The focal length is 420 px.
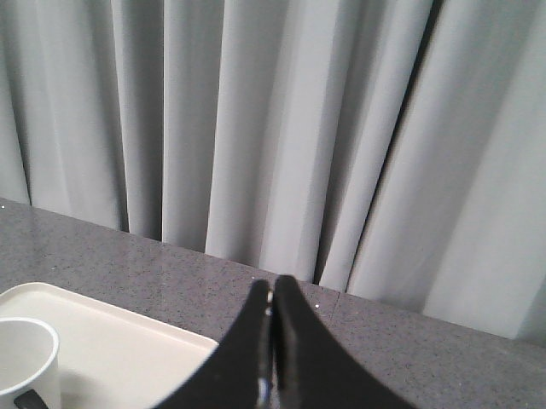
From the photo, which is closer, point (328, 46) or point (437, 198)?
point (328, 46)

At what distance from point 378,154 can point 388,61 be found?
116 mm

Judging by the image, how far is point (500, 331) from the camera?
598 mm

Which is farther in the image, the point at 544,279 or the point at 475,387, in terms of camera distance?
the point at 544,279

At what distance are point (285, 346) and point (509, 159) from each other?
1.824ft

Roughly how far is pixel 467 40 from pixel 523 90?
0.330 ft

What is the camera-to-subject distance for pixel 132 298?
57.2 cm

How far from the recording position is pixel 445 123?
0.526m

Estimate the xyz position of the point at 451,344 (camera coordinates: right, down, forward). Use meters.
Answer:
(0.240, 0.199, 0.561)

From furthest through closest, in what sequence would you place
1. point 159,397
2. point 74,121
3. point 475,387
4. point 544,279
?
point 74,121 → point 544,279 → point 475,387 → point 159,397

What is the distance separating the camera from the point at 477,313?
61.4cm

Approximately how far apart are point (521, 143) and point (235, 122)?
0.374m

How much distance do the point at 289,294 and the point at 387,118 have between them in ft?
1.547

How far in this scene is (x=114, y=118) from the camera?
0.694 m

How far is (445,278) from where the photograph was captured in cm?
63.5

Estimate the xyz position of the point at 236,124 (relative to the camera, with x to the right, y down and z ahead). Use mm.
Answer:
(-49, -102, 611)

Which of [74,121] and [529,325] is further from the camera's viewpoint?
[74,121]

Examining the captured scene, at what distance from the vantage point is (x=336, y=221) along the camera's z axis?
0.621 m

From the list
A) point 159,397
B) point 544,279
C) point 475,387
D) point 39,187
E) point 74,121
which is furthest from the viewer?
point 39,187

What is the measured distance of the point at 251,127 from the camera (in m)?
0.623

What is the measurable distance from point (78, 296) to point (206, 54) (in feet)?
1.225

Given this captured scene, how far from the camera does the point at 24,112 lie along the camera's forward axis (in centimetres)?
74.1

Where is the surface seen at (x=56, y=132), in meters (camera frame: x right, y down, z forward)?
(-0.356, -0.104, 0.706)
